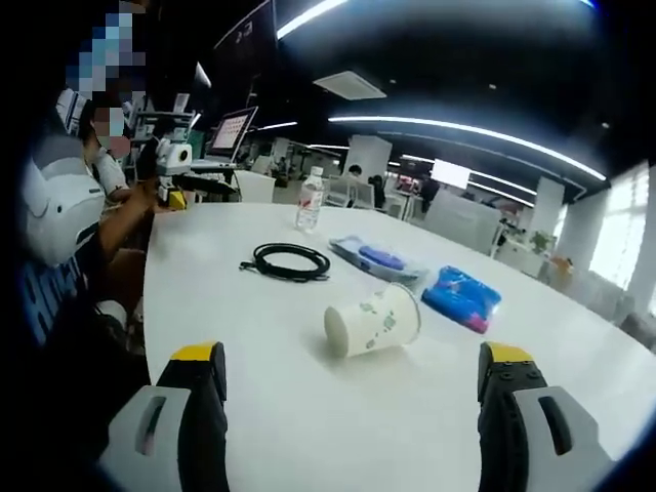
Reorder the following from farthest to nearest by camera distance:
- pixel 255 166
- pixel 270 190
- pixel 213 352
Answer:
pixel 255 166 → pixel 270 190 → pixel 213 352

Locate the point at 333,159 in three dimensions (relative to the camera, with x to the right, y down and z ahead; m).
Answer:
(-0.350, -2.315, 5.222)

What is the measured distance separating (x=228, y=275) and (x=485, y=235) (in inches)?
48.36

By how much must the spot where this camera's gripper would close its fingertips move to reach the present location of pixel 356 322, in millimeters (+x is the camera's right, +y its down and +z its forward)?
(-3, 9, 61)

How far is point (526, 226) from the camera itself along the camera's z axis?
396.7 cm

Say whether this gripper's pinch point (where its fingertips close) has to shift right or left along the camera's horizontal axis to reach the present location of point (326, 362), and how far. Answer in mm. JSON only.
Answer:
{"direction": "left", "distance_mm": 32}

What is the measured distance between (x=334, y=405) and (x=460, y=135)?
5.315 meters

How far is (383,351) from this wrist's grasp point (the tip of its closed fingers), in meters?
0.119

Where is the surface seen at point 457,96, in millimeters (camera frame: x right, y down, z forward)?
(1720, -2396, 2454)

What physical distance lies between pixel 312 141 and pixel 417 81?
3.346 metres

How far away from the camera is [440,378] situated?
0.193 metres

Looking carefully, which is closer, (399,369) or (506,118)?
(399,369)

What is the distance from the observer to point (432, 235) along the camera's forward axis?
1053 millimetres

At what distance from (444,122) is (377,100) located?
1.353 m

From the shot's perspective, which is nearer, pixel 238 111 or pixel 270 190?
pixel 238 111

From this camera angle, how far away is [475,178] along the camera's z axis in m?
4.467

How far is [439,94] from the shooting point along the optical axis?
261.2cm

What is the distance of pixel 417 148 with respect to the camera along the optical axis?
15.695 ft

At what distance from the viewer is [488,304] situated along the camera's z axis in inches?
11.98

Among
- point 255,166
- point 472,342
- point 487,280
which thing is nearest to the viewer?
point 472,342

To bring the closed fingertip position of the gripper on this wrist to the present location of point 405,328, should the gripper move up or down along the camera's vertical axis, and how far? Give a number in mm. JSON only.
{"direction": "down", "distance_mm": 24}

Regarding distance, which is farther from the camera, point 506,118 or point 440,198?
point 506,118

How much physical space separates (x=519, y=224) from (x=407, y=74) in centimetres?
423.6

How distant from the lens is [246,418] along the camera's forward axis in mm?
113

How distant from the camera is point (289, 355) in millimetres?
191

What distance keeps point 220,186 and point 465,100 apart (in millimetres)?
3719

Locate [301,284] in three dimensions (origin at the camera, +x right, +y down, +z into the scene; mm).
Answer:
(-69, 52, 326)
